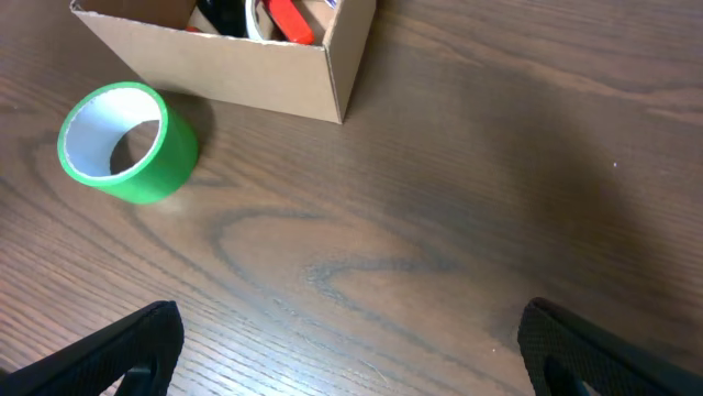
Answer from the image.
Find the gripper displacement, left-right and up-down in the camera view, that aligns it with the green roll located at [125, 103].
left: 19.2 cm, then up: 1.7 cm
